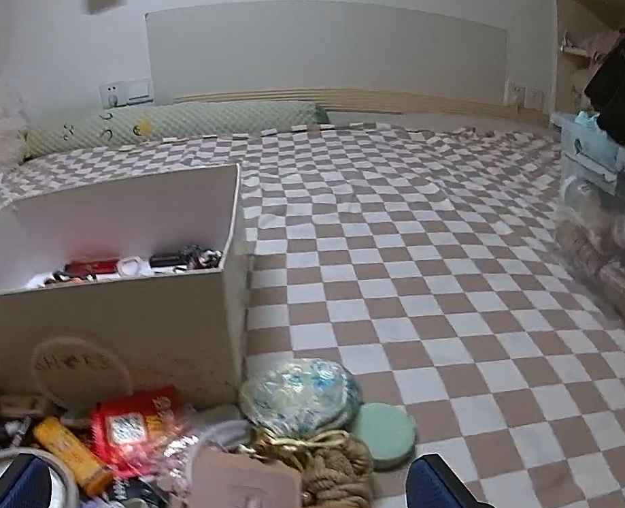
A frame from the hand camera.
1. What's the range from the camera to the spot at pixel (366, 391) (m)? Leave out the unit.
0.312
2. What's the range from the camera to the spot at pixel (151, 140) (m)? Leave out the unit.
1.133
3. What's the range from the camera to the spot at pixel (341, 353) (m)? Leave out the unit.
0.354
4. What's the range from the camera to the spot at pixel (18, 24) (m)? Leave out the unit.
0.989
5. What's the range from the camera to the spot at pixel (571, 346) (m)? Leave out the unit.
0.365
